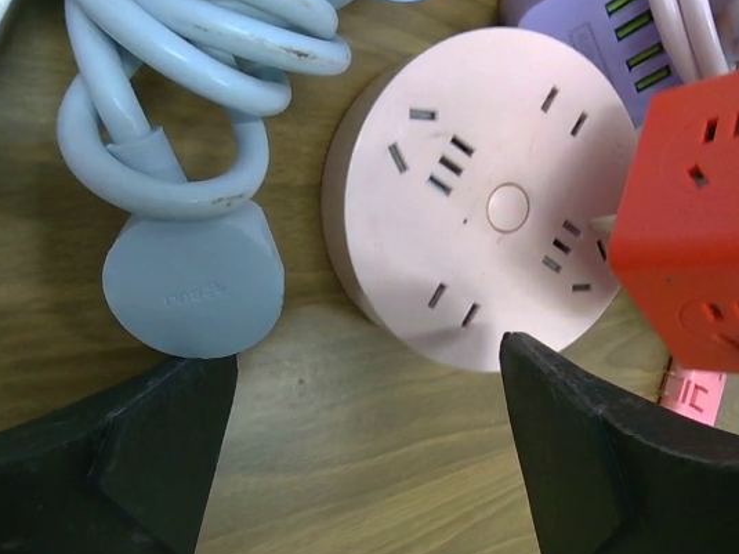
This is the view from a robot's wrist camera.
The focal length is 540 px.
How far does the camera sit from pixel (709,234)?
Its depth is about 4.3 in.
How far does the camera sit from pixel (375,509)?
Its depth is about 7.7 in.
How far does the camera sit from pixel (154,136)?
Its depth is about 3.9 in.
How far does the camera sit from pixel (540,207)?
Its depth is about 6.3 in.
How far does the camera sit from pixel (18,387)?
Its depth is about 5.0 in.
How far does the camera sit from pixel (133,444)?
Its depth is about 3.6 in.
